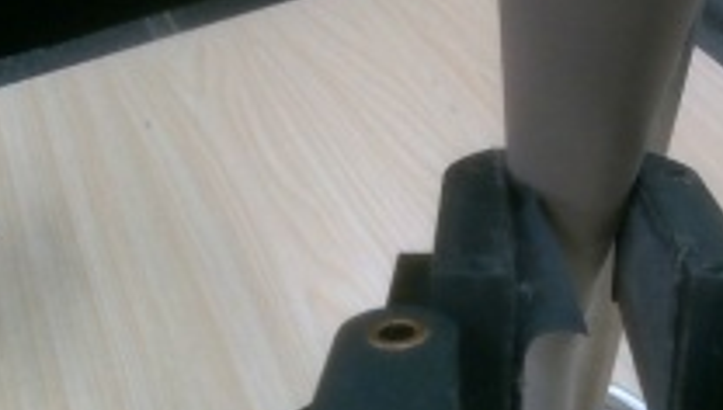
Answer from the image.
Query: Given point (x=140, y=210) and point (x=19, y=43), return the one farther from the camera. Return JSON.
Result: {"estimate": "point (x=19, y=43)"}
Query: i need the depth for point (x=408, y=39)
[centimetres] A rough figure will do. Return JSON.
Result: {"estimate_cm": 60}
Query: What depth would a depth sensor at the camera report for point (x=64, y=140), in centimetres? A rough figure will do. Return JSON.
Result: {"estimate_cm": 56}
